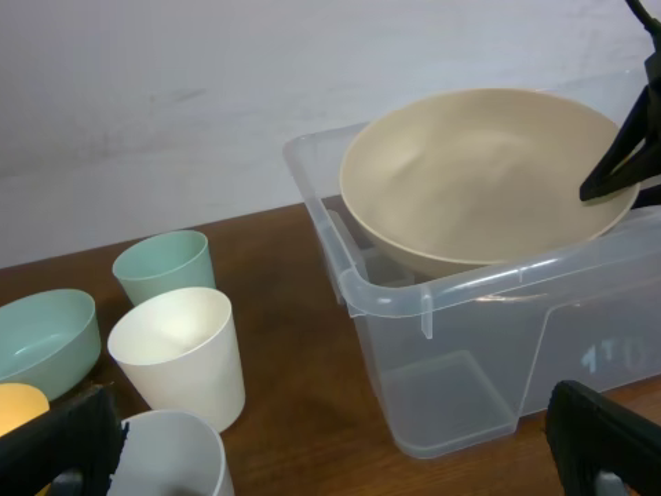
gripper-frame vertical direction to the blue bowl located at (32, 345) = down
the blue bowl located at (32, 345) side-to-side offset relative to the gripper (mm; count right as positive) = -288
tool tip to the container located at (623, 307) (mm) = 209
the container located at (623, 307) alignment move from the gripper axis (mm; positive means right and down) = 153, 60
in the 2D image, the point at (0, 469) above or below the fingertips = below
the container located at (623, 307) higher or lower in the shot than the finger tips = higher
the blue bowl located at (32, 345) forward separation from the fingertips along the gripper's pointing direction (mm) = 263
